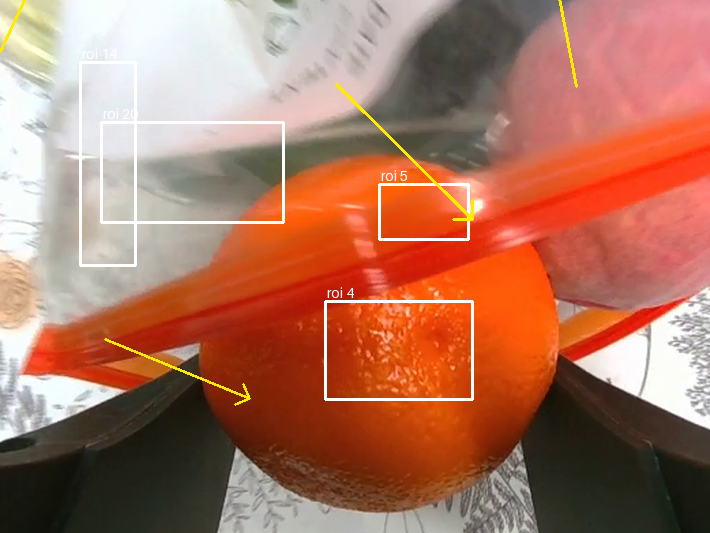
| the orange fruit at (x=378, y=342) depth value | 9 centimetres |
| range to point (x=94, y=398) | 21 centimetres |
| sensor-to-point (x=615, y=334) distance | 17 centimetres |
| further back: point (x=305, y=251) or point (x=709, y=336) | point (x=709, y=336) |
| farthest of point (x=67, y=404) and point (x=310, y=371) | point (x=67, y=404) |
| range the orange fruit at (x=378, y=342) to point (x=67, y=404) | 17 centimetres |
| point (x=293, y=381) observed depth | 9 centimetres |
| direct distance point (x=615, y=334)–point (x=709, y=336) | 3 centimetres |
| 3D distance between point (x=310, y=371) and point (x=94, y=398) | 15 centimetres |
